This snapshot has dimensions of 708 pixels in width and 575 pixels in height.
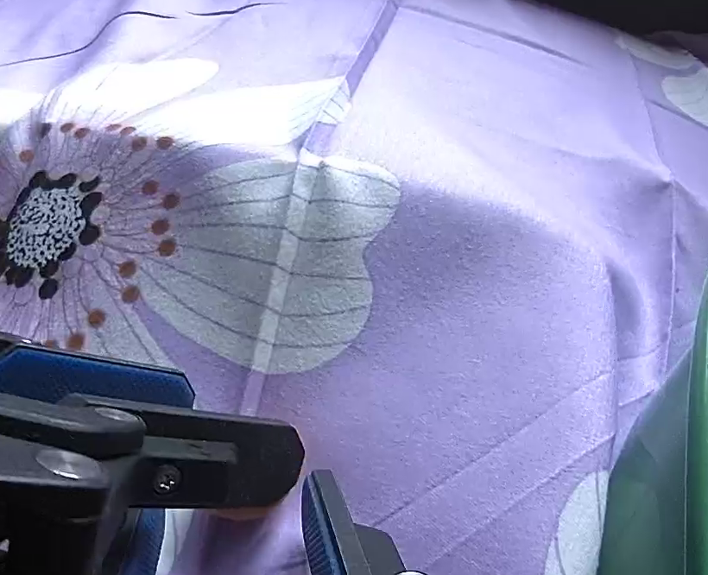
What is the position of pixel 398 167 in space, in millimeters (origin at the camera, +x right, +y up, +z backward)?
(15, 39, -172)

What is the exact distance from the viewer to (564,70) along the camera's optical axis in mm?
292

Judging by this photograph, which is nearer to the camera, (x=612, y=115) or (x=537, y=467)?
(x=537, y=467)

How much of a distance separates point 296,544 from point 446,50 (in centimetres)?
27.1

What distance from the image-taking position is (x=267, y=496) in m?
0.100

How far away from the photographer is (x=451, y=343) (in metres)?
0.143

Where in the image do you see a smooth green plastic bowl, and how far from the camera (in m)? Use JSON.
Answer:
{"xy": [662, 534], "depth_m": 0.078}

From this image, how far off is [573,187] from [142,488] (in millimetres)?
209

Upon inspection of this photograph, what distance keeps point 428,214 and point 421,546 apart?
95mm

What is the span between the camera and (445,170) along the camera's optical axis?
17.5cm

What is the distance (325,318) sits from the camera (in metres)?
0.151

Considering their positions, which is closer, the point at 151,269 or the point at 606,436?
the point at 606,436

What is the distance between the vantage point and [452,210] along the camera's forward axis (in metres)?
0.163

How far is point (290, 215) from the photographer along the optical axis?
0.524 feet

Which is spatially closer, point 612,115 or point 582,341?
point 582,341

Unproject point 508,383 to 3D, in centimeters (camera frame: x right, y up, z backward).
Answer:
(4.0, -2.4, -13.3)

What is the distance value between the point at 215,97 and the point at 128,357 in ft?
0.385

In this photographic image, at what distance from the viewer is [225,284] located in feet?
0.515
